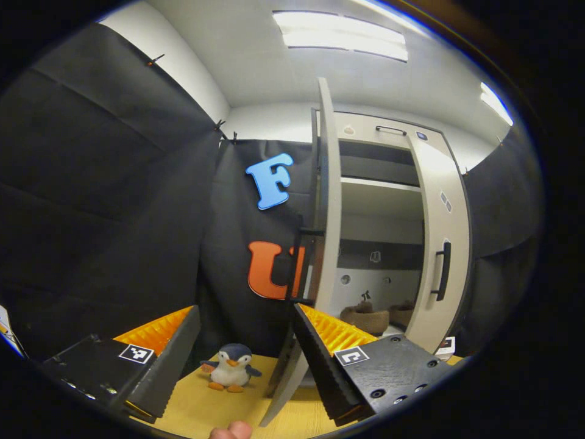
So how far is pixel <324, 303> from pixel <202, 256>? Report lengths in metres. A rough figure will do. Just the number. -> 0.83
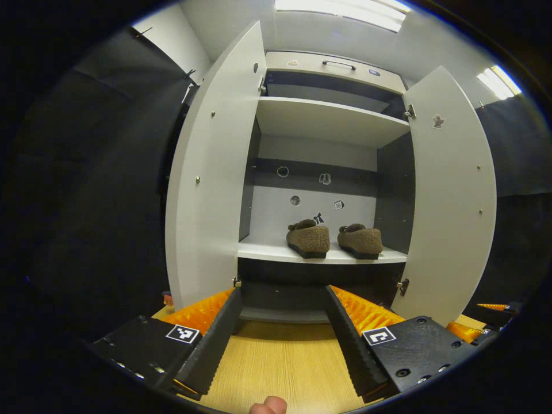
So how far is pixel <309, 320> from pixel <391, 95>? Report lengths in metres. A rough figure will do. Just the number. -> 0.86
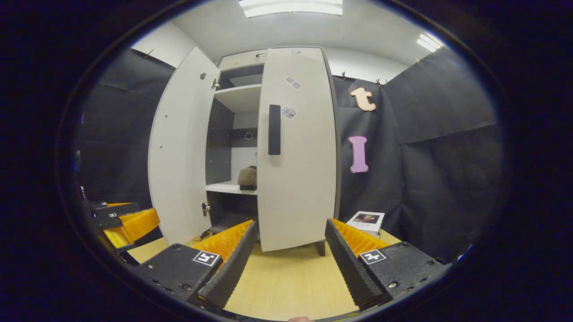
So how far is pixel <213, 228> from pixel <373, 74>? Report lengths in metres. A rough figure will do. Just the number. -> 1.90
